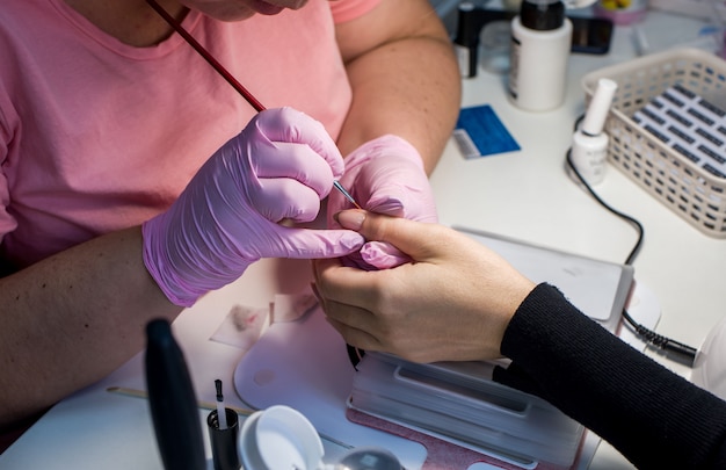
Q: Can you tell me whether the thin wooden stick near (210, 407) or the white bottle cap near (599, 107) is closer to the camera?
A: thin wooden stick
Q: What's the actual width across the thin wooden stick near (210, 407)? Use cm. Just the number.
A: 0.5
Q: Any idea how wide the white bottle cap near (599, 107) is? Use cm. Just the number.
A: 1.5
Q: Ignoring perspective, which is bigger, the thin wooden stick near (210, 407) or the white bottle cap near (599, 107)?
A: thin wooden stick
